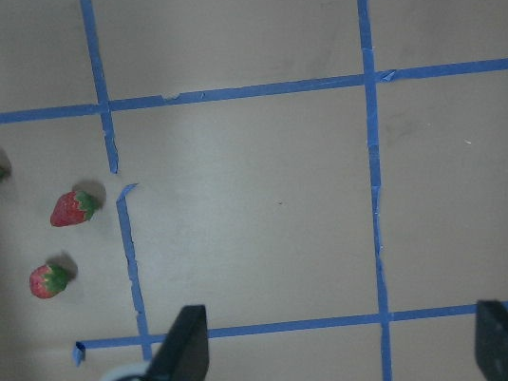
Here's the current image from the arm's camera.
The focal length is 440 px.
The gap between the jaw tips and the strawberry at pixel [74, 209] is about 12.6 inches.
